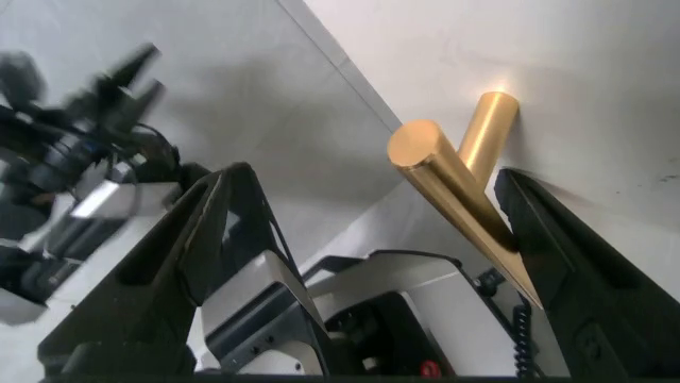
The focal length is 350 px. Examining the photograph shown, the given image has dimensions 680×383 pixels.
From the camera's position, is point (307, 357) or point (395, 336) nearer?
point (307, 357)

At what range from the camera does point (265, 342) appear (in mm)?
445

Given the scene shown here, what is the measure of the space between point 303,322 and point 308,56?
1.466ft

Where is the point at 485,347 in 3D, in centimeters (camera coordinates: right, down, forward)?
(23.7, 25.6, 56.6)

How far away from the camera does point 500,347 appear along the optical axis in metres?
0.559

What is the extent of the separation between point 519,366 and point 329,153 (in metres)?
0.535

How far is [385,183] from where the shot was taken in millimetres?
923

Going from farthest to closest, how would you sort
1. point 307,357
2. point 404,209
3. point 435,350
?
point 404,209
point 435,350
point 307,357

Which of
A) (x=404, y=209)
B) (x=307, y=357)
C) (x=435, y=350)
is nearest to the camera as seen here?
(x=307, y=357)

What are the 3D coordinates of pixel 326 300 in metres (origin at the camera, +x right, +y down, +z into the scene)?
(-0.027, 0.236, 0.744)

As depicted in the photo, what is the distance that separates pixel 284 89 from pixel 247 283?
1.205 ft

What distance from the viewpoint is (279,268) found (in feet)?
1.544

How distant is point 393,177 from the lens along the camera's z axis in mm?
917

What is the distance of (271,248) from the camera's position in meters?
0.510

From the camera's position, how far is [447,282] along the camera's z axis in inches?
24.65

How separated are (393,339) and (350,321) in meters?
0.097

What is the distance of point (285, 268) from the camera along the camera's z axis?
0.481m

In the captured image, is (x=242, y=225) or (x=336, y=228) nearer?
(x=242, y=225)

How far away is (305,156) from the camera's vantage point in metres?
0.791

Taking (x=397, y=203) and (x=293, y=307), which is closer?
(x=293, y=307)

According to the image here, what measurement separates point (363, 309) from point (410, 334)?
0.331 feet

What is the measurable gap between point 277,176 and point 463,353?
51.8 centimetres

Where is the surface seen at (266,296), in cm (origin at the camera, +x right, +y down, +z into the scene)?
(-9.3, 13.6, 44.5)
